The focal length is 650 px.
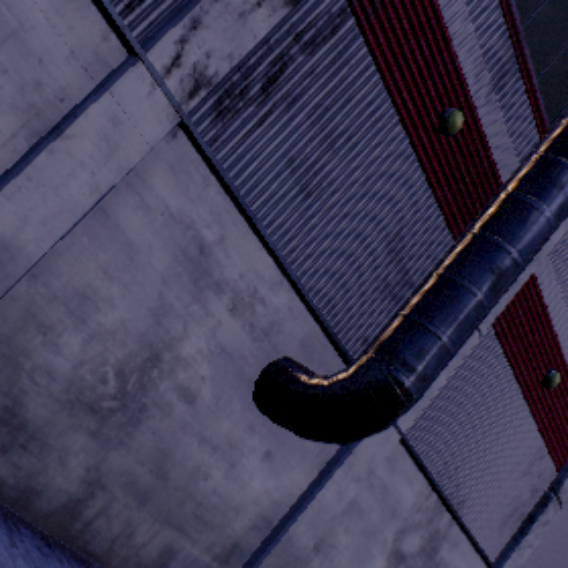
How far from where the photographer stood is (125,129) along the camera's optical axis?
7.15 metres

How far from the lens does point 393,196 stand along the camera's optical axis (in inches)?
431

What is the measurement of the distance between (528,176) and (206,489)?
6.87 m

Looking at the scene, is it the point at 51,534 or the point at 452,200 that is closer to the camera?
the point at 51,534

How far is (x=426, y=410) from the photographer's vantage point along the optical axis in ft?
45.3

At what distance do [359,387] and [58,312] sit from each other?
4.28 metres

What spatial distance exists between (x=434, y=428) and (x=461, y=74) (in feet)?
23.1

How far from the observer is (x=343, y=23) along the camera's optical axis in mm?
8991

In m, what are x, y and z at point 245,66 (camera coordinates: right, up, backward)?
(-0.52, 2.81, -8.18)

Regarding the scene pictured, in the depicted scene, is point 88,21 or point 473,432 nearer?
point 88,21

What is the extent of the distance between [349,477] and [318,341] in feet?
9.77

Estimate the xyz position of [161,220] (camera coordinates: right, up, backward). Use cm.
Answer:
(-159, 82, -817)

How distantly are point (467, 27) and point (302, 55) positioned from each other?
342cm

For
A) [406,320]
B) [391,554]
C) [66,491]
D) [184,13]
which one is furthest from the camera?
[391,554]

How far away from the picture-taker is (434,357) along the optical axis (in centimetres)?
971

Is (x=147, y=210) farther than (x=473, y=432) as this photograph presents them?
No

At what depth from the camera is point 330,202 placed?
10062mm

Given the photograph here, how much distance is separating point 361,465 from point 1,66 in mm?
9410

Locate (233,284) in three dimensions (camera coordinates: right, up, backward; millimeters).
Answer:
(-776, 29, -9344)

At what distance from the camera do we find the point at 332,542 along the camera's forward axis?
43.5 ft

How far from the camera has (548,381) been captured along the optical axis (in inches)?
648

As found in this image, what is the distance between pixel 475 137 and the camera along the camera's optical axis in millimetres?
11808

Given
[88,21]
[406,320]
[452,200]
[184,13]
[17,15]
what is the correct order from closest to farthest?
[17,15], [88,21], [184,13], [406,320], [452,200]
